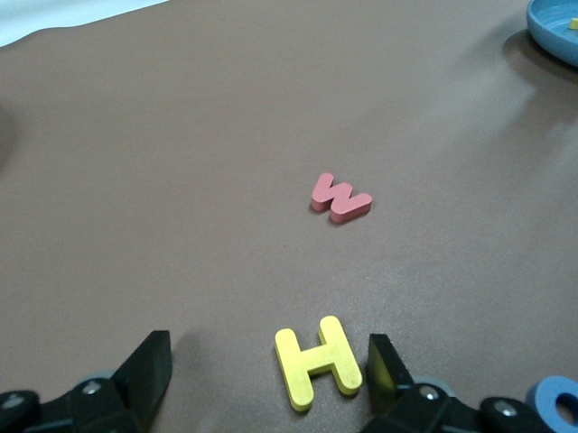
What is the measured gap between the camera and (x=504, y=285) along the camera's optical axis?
173mm

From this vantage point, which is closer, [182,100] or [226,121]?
[226,121]

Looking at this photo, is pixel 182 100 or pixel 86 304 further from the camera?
pixel 182 100

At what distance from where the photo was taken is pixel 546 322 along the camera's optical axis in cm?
16.0

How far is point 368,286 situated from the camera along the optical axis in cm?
17.4

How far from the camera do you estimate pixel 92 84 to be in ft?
1.02

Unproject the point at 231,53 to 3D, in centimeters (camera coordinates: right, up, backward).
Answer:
(-6.0, 16.7, -34.9)

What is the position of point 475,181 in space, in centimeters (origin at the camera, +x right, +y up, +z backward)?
(11.7, 2.5, -22.3)

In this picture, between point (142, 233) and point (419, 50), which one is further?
point (419, 50)

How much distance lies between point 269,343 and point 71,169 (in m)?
0.18

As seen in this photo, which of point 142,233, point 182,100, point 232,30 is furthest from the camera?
point 232,30

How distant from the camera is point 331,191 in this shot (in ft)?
0.68

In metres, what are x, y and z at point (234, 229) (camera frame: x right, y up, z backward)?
(-0.033, -0.005, -0.199)

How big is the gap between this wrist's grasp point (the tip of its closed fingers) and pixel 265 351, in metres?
0.01

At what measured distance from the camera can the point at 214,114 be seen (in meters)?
0.28

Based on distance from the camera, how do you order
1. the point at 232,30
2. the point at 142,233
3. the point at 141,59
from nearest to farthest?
the point at 142,233
the point at 141,59
the point at 232,30

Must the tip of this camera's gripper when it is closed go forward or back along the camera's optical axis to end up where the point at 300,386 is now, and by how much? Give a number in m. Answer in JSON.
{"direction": "back", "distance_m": 0.028}

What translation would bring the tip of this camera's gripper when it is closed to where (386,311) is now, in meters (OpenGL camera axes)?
(0.055, 0.019, 0.000)

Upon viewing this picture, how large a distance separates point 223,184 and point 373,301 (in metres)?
0.12

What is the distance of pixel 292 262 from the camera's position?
0.18 meters

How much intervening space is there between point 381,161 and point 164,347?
172 millimetres

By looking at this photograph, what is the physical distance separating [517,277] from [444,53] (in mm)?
259

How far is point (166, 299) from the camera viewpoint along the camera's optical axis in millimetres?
169

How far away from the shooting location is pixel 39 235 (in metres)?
0.20

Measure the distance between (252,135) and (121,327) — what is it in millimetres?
156

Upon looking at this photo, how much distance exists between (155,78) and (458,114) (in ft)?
0.86

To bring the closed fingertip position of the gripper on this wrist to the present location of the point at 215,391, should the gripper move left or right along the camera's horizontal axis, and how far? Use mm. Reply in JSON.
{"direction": "left", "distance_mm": 21}
